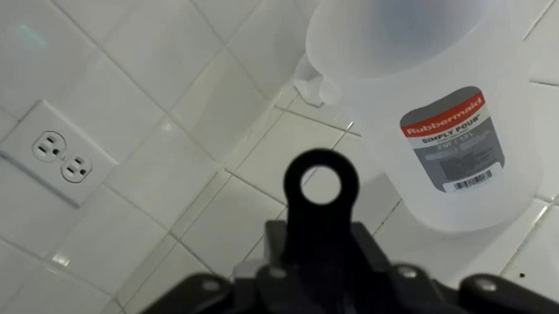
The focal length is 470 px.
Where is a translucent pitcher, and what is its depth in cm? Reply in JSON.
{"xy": [455, 203], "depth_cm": 36.2}
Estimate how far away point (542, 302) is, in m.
0.113
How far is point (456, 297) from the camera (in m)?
0.118
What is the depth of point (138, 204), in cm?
58.7
